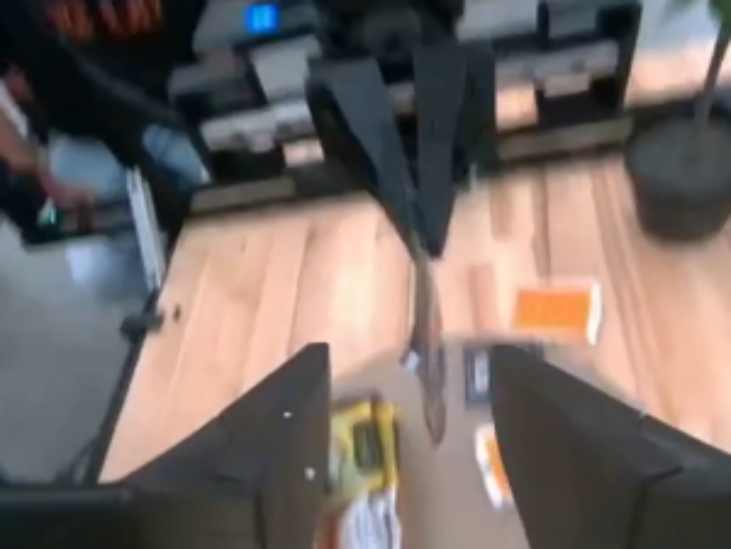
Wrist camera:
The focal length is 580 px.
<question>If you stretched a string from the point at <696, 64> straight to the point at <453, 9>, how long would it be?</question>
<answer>633 mm</answer>
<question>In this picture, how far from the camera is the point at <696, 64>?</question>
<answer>711 mm</answer>
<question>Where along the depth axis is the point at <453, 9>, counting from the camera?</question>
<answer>228 mm</answer>
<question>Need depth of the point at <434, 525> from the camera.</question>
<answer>481 mm</answer>
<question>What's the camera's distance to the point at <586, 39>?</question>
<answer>222 mm</answer>
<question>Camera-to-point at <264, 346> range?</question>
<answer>648 mm</answer>
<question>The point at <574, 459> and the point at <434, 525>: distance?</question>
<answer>449 mm</answer>
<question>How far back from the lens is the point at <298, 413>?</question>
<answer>75 mm</answer>
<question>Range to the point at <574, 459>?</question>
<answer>73 mm</answer>
